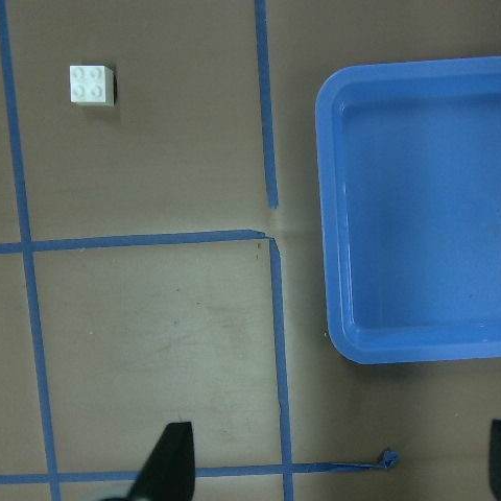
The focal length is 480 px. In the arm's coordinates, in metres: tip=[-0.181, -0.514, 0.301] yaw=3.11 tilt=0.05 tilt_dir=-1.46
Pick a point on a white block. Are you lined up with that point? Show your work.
White block: at (91, 82)
Going straight down, the gripper lands at: (325, 296)
Gap right in the image: about -0.203 m
Gap up in the image: about 0.192 m
Image right, in the arm's axes = (cos(yaw), sin(yaw)) = (cos(3.11), sin(3.11)) = (-1.000, 0.032)
Image up, in the arm's axes = (-sin(yaw), cos(yaw)) = (-0.032, -1.000)
Move = gap right * image right + gap up * image up = -0.203 * (-1.000, 0.032) + 0.192 * (-0.032, -1.000) = (0.197, -0.198) m
New position = tip + move = (-0.181, -0.514) + (0.197, -0.198) = (0.016, -0.712) m
Distance to move = sqrt(0.197^2 + (-0.198)^2) = 0.279 m
Lined up (within 0.02 m)? 0.279 >= 0.02, so no
